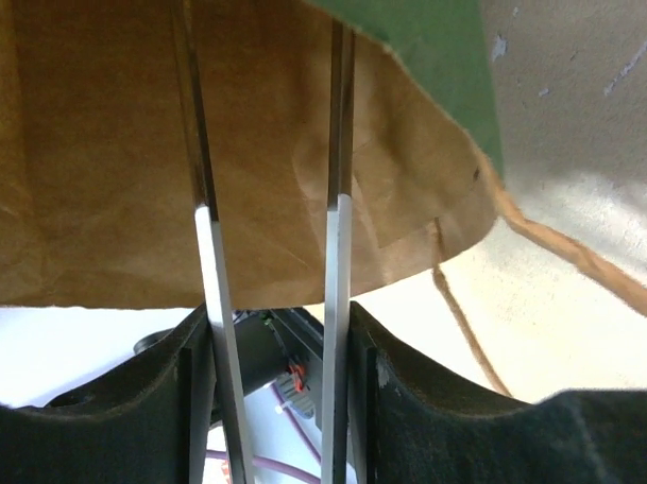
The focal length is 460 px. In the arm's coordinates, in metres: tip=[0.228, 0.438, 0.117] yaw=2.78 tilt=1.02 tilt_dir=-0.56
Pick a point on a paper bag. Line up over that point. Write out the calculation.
Paper bag: at (33, 80)
Where the gripper would land: (490, 211)
Error right in the picture ≈ -0.092 m
Error up in the picture ≈ 0.054 m
Picture right, in the arm's axes = (cos(yaw), sin(yaw)) = (cos(2.78), sin(2.78)) = (-0.935, 0.354)
Picture up, in the arm's axes = (-sin(yaw), cos(yaw)) = (-0.354, -0.935)
Move = error right · picture right + error up · picture up = -0.092 · (-0.935, 0.354) + 0.054 · (-0.354, -0.935) = (0.067, -0.083) m
New position = tip + move = (0.228, 0.438) + (0.067, -0.083) = (0.295, 0.355) m
Length of the move = √(0.067² + (-0.083)²) = 0.107 m
Already lined up (within 0.02 m)? 0.107 ≥ 0.02, so no
